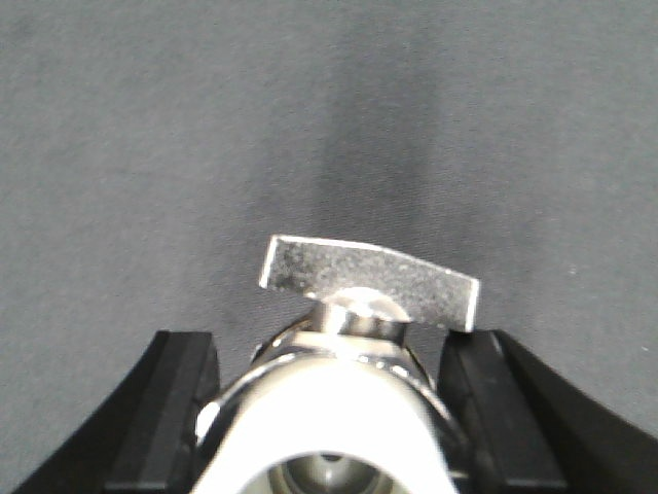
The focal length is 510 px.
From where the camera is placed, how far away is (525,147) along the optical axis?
10.64 inches

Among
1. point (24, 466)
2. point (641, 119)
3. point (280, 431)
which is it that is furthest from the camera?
point (641, 119)

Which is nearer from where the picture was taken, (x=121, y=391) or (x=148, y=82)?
(x=121, y=391)

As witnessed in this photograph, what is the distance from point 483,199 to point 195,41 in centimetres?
17.6

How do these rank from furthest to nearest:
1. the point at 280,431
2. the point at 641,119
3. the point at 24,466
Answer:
the point at 641,119 → the point at 24,466 → the point at 280,431

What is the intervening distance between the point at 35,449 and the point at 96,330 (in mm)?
62

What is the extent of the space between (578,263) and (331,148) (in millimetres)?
139

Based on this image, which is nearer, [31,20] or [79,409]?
[79,409]

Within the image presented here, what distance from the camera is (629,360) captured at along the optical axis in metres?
0.254

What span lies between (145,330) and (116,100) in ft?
0.402

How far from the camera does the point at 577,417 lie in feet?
0.263

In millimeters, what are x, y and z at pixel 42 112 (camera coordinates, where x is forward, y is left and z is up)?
(273, 151, 63)

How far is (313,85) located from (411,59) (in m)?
0.055

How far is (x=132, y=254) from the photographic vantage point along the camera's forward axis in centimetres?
26.2

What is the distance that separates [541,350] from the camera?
255 millimetres

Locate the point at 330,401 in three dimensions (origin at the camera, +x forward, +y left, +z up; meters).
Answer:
(0.083, 0.000, -0.027)

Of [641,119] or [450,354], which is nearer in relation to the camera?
[450,354]

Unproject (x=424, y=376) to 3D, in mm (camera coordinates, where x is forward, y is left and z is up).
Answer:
(96, -18, -27)

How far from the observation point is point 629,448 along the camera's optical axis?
0.239 ft

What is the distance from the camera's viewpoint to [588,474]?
0.070m

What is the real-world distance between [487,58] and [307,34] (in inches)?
3.86

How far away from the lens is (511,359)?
3.98 inches

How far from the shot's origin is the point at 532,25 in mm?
280
